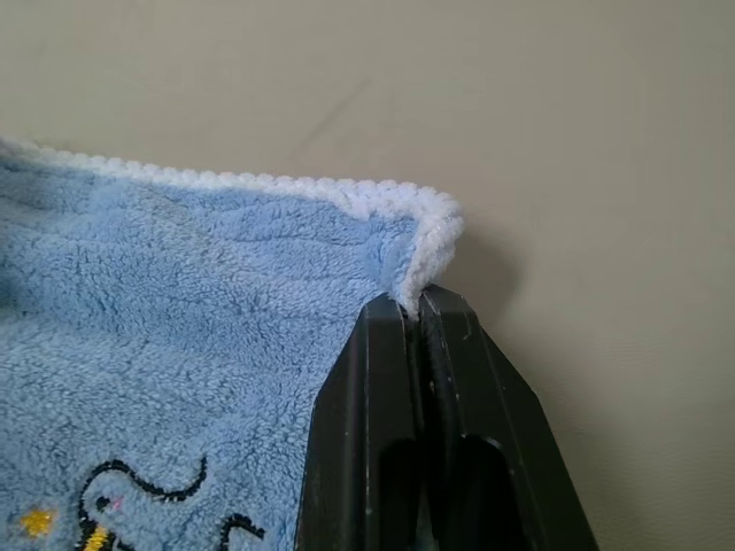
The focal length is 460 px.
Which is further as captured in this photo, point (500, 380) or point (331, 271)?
point (331, 271)

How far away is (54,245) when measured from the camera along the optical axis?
0.369 feet

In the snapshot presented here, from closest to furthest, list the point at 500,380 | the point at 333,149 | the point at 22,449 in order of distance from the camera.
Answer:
the point at 500,380 → the point at 22,449 → the point at 333,149

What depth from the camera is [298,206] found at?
0.110 metres

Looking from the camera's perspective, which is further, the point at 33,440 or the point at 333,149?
the point at 333,149

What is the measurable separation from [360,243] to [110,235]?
0.204 feet

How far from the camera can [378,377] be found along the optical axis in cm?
6.6

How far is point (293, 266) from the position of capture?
0.346 feet

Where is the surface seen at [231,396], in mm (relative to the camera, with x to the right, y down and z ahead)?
(-27, 25, 94)

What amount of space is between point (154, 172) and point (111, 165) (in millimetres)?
14

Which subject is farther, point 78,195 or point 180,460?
point 78,195

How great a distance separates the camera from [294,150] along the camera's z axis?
135 millimetres

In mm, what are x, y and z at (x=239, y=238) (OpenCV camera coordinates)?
(-30, -9, 110)

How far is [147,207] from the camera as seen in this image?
114 millimetres

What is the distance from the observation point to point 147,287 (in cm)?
10.5

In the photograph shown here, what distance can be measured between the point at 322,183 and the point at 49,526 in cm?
9.0

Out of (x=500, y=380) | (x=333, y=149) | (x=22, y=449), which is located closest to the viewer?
(x=500, y=380)

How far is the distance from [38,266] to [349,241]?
7.7cm

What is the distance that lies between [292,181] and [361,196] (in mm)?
20

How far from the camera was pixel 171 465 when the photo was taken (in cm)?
8.8

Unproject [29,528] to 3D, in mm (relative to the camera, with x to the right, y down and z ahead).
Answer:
(-64, 49, 87)

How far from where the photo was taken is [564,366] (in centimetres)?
9.8

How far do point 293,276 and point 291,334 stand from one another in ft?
0.046
